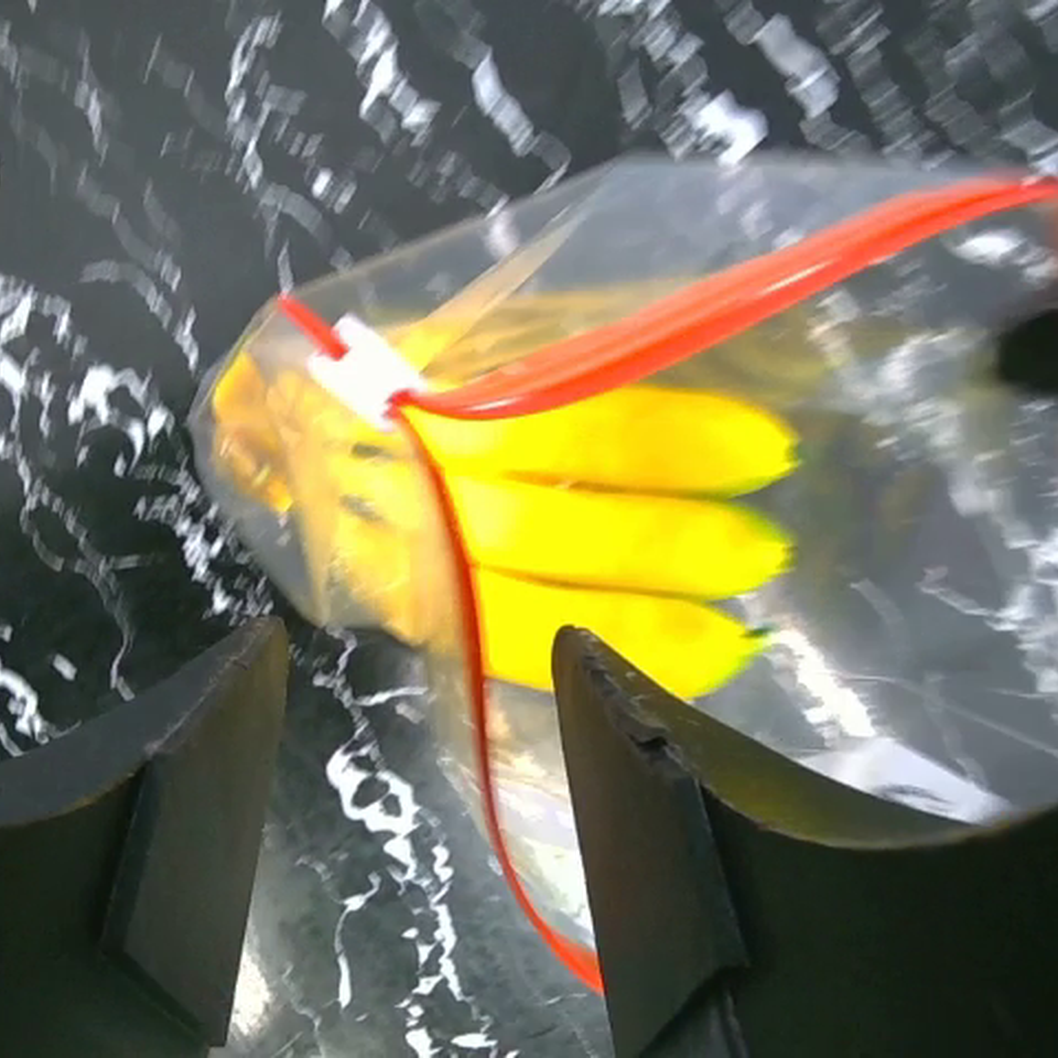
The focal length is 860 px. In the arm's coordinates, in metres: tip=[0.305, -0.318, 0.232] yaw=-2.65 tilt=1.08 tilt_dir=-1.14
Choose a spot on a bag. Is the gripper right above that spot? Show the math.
Bag: pixel (865, 560)
Spot straight below the gripper: (368, 688)
Error right in the picture: about 0.221 m
Error up in the picture: about 0.059 m
Picture right, in the arm's axes = (cos(yaw), sin(yaw)) = (cos(-2.65), sin(-2.65)) = (-0.882, -0.472)
Picture up, in the arm's axes = (-sin(yaw), cos(yaw)) = (0.472, -0.882)
Move = error right * picture right + error up * picture up = 0.221 * (-0.882, -0.472) + 0.059 * (0.472, -0.882) = (-0.167, -0.156) m
Target = tip + move = (0.305, -0.318) + (-0.167, -0.156) = (0.138, -0.474) m
Length of the move = sqrt((-0.167)^2 + (-0.156)^2) = 0.229 m
Lined up (within 0.02 m)? 0.229 >= 0.02, so no
